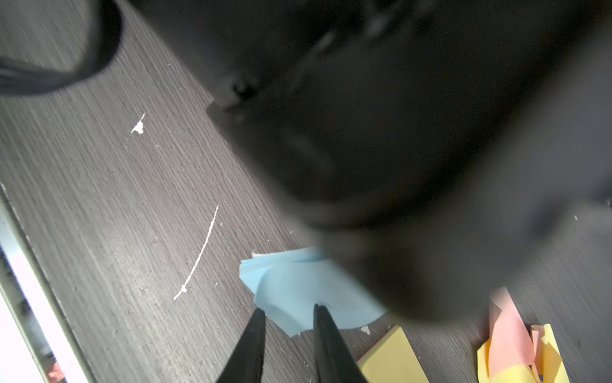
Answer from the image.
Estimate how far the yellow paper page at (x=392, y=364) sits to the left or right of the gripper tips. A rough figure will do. 9 centimetres to the right
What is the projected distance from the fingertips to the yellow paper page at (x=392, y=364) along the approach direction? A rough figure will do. 5 centimetres
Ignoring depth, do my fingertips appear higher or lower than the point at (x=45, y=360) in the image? higher
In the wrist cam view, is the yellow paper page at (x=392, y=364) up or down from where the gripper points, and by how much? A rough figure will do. 13 centimetres down
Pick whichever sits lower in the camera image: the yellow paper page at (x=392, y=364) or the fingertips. the yellow paper page at (x=392, y=364)
